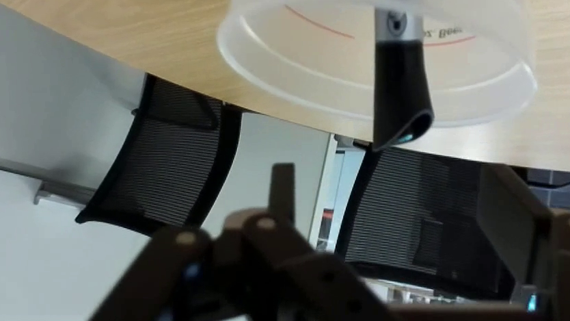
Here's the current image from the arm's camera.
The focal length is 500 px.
Estimate how far from the lens the spot at column 475, row 226 is. I need it in m.
Approx. 1.12 m
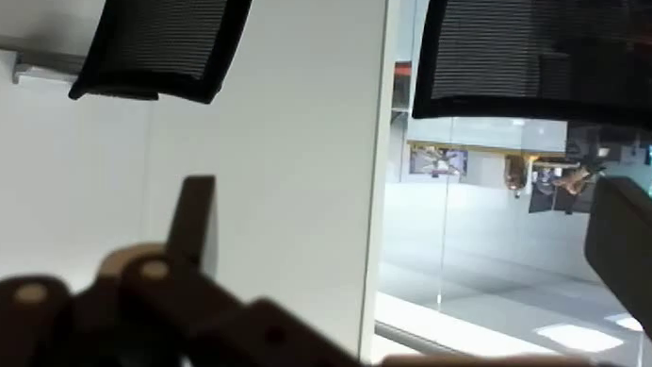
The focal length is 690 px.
Estimate how far from the lens the spot at column 114, row 40 is. I need it in m.
Approx. 1.20 m
